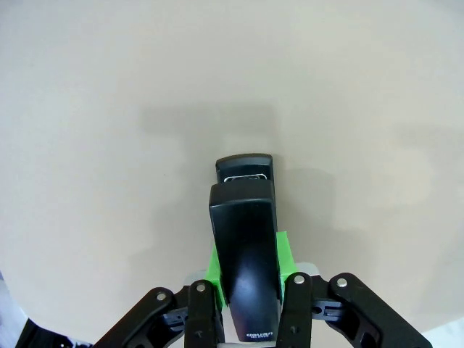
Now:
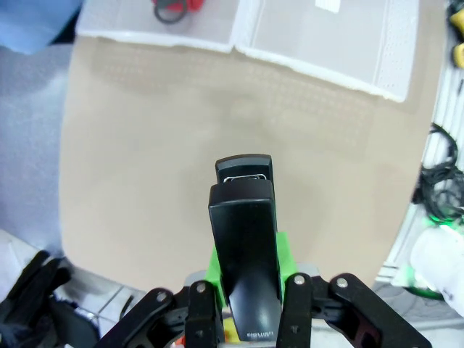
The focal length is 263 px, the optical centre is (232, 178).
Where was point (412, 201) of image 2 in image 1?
out of view
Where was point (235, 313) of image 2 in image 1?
moved
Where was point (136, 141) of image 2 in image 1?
[88, 30]
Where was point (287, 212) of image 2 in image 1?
[436, 124]
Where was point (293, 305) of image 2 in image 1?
on the gripper
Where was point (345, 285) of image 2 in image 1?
on the gripper
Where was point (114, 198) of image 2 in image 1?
[58, 179]
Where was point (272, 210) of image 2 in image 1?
on the gripper
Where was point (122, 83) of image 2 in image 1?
out of view
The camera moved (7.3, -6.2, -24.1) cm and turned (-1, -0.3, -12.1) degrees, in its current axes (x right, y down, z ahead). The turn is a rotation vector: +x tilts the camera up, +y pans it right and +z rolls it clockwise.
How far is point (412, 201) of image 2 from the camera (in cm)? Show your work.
In image 1: out of view, so can't triangulate
Depth by eye: about 48.2 cm
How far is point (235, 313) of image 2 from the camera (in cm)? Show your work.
In image 1: it moved, so can't triangulate
Depth by eye: about 12.3 cm
